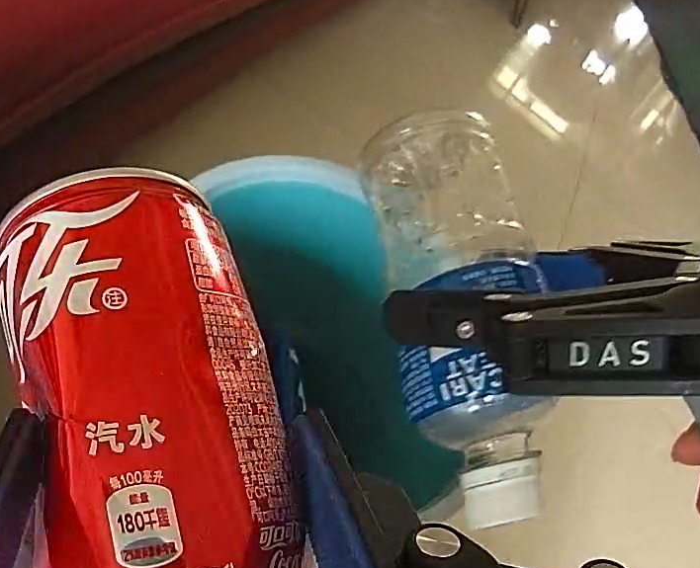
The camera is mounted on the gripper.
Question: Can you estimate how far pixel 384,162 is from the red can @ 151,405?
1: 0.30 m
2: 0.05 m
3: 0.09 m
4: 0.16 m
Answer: 4

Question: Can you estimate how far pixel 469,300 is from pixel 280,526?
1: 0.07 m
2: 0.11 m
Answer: 2

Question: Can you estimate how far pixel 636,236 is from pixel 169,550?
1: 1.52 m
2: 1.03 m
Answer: 1

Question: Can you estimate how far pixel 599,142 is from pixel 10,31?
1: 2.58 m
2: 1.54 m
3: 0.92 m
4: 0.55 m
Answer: 2

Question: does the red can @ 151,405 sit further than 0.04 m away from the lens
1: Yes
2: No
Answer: 1

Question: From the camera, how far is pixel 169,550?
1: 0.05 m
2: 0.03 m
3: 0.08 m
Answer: 3

